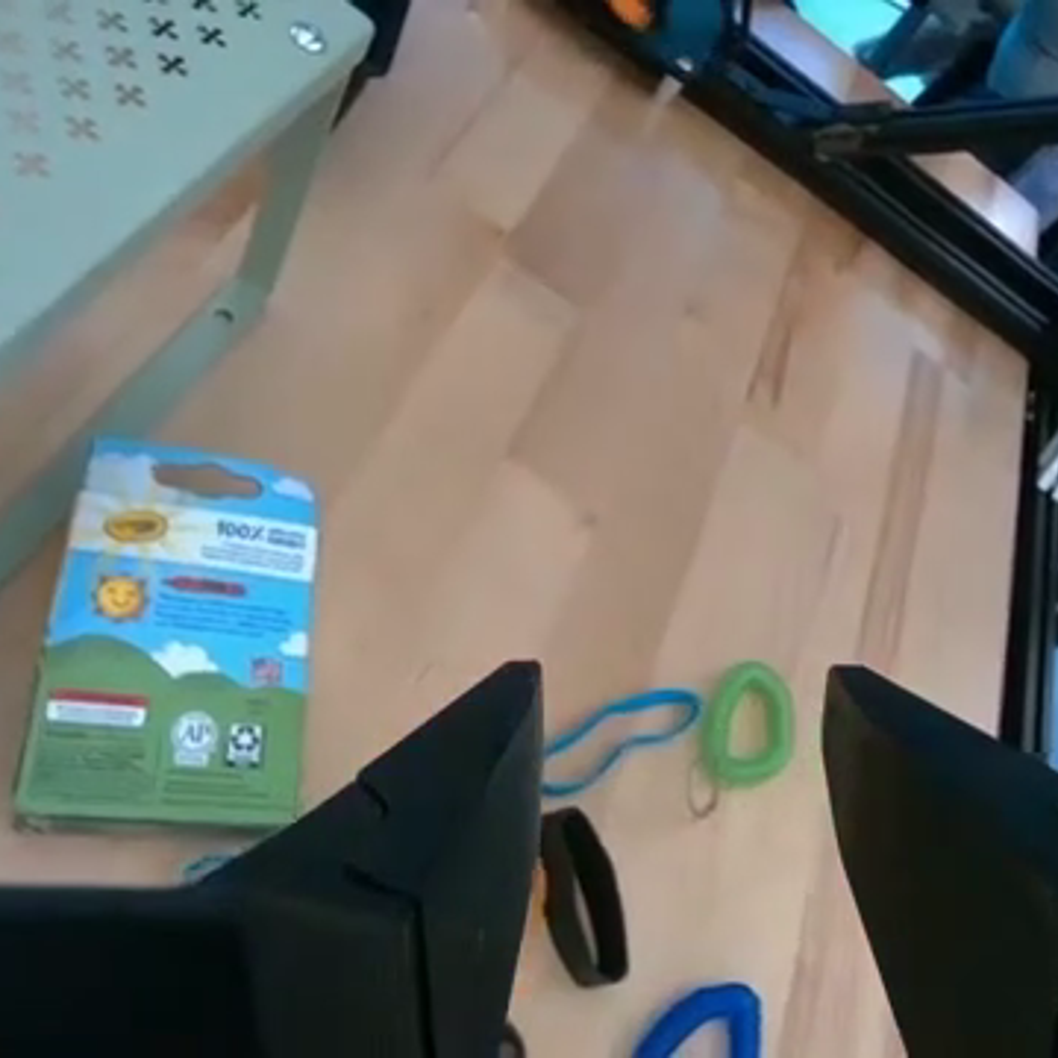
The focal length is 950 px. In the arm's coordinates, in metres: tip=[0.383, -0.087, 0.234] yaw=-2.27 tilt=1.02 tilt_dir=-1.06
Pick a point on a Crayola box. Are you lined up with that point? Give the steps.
Crayola box: pixel (163, 745)
Spot straight below the gripper: (239, 968)
Gap right in the picture ≈ -0.037 m
Gap up in the picture ≈ 0.051 m
Picture right, in the arm's axes = (cos(yaw), sin(yaw)) = (cos(-2.27), sin(-2.27)) = (-0.644, -0.765)
Picture up, in the arm's axes = (-sin(yaw), cos(yaw)) = (0.765, -0.644)
Move = gap right × picture right + gap up × picture up = -0.037 × (-0.644, -0.765) + 0.051 × (0.765, -0.644) = (0.063, -0.005) m
New position = tip + move = (0.383, -0.087) + (0.063, -0.005) = (0.446, -0.092) m
Length of the move = √(0.063² + (-0.005)²) = 0.063 m
Lined up (within 0.02 m)? 0.063 ≥ 0.02, so no
